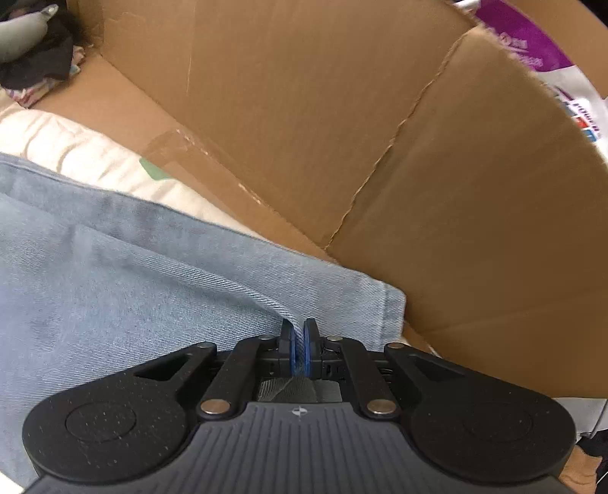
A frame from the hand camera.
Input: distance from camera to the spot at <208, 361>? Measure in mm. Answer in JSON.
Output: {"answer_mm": 77}
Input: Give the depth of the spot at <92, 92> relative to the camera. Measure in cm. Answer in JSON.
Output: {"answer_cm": 27}
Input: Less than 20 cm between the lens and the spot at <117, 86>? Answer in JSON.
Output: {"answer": false}
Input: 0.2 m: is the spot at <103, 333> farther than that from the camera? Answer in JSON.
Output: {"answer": false}
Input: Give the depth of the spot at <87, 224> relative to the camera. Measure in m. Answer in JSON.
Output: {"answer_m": 0.16}
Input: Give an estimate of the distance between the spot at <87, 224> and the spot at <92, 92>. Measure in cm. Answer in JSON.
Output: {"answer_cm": 28}
